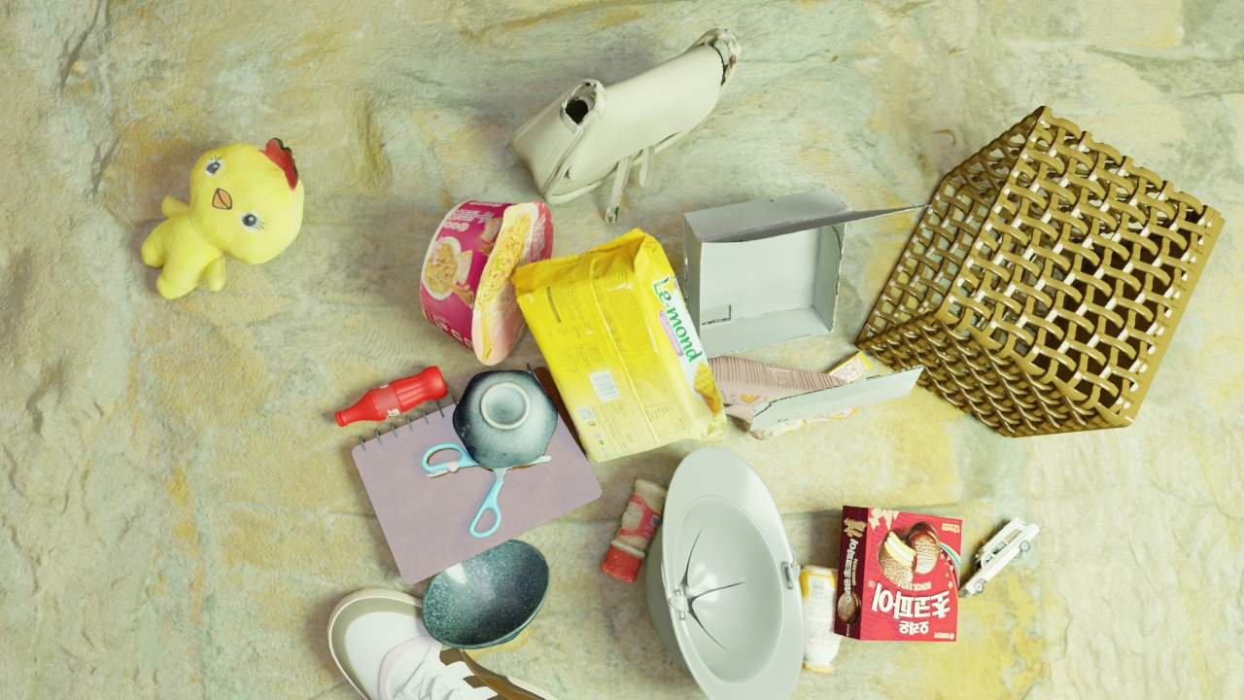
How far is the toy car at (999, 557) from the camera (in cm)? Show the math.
Opposite edges: (959, 594), (1036, 524)
Actual span: about 11.8 cm
Span in the image = sqrt((1036 - 959)^2 + (594 - 524)^2) = 104 px
Focal length: about 890 px
Distance from the camera = focal length * actual span / span in the image = 890 * 11.8 / 104 = 101.0 cm
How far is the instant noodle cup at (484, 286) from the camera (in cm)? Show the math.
Opposite edges: (486, 201), (486, 365)
Actual span: about 17.1 cm
Span in the image = 365 - 201 = 164 px
Distance from the camera = focal length * actual span / span in the image = 890 * 17.1 / 164 = 92.8 cm
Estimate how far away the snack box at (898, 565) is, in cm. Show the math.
Opposite edges: (897, 511), (897, 641)
Actual span: about 14.0 cm
Span in the image = 641 - 511 = 130 px
Distance from the camera = focal length * actual span / span in the image = 890 * 14.0 / 130 = 95.8 cm
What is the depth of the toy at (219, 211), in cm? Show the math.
Opposite edges: (142, 260), (296, 169)
Actual span: about 18.9 cm
Span in the image = sqrt((296 - 142)^2 + (260 - 169)^2) = 179 px
Distance from the camera = focal length * actual span / span in the image = 890 * 18.9 / 179 = 94.0 cm
